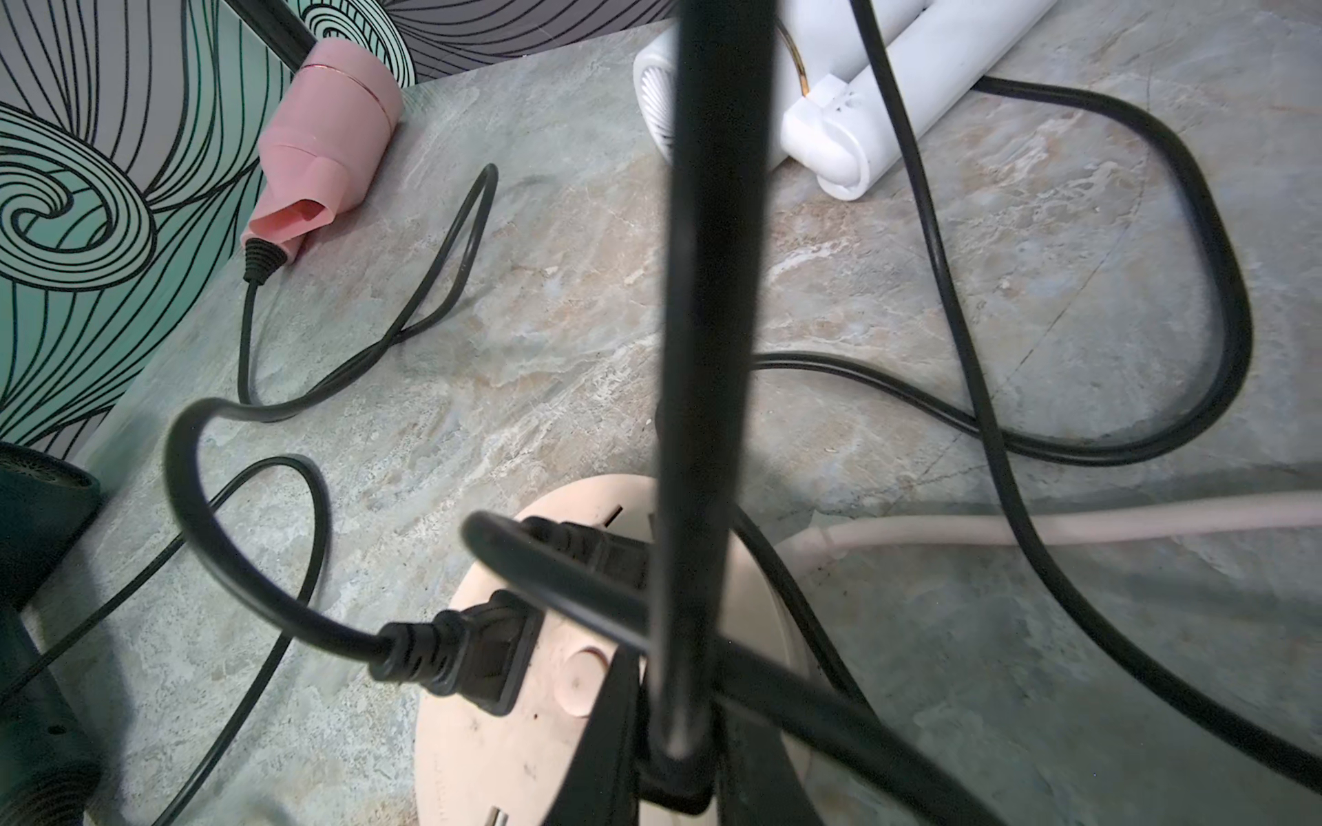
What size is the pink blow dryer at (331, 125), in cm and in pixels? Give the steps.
Actual size ≈ 16.3 cm
Edge pixels: (276, 245), (367, 50)
Size in pixels = √((367 - 276)² + (245 - 50)²) = 215 px
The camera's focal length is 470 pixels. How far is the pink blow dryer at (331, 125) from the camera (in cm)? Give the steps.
Distance = focal length × actual size / size in pixels = 470 × 16.3 / 215 = 35.6 cm
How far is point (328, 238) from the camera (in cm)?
36.5
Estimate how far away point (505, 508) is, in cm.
19.1
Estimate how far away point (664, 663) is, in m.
0.052
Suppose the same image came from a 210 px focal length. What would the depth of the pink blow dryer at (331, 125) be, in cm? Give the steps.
Distance = focal length × actual size / size in pixels = 210 × 16.3 / 215 = 15.9 cm
